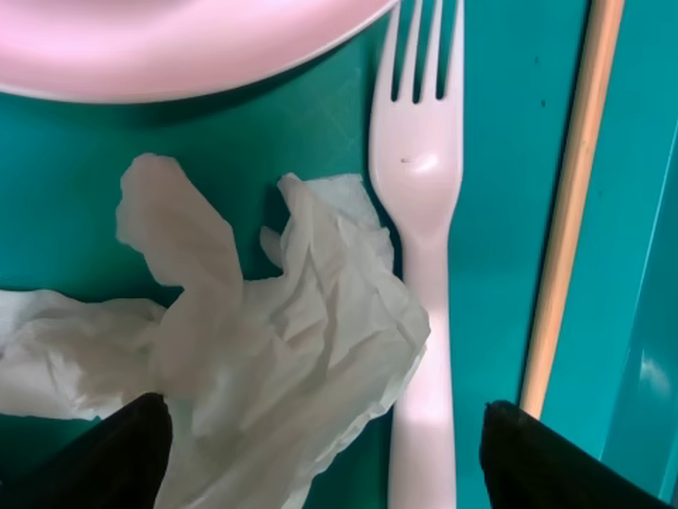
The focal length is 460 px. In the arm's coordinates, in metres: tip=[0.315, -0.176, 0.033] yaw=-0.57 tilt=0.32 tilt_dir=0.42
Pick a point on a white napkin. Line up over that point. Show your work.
White napkin: pixel (277, 358)
Where the gripper would land: (322, 418)
Gap right in the picture ≈ -0.009 m
Gap up in the picture ≈ 0.010 m
Picture right, in the arm's axes = (cos(yaw), sin(yaw)) = (cos(-0.57), sin(-0.57)) = (0.842, -0.540)
Picture up, in the arm's axes = (-sin(yaw), cos(yaw)) = (0.540, 0.842)
Move = gap right · picture right + gap up · picture up = -0.009 · (0.842, -0.540) + 0.010 · (0.540, 0.842) = (-0.002, 0.013) m
New position = tip + move = (0.315, -0.176) + (-0.002, 0.013) = (0.313, -0.163) m
Distance to move = √((-0.002)² + 0.013²) = 0.013 m
Lined up before the move (within 0.02 m)? 0.013 < 0.02, so yes
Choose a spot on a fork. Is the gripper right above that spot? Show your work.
Fork: pixel (415, 127)
Where the gripper would land: (322, 418)
Gap right in the picture ≈ 0.029 m
Gap up in the picture ≈ 0.061 m
Picture right, in the arm's axes = (cos(yaw), sin(yaw)) = (cos(-0.57), sin(-0.57)) = (0.842, -0.540)
Picture up, in the arm's axes = (-sin(yaw), cos(yaw)) = (0.540, 0.842)
Move = gap right · picture right + gap up · picture up = 0.029 · (0.842, -0.540) + 0.061 · (0.540, 0.842) = (0.057, 0.036) m
New position = tip + move = (0.315, -0.176) + (0.057, 0.036) = (0.372, -0.140) m
Distance to move = √(0.057² + 0.036²) = 0.067 m
Lined up (within 0.02 m)? 0.067 ≥ 0.02, so no
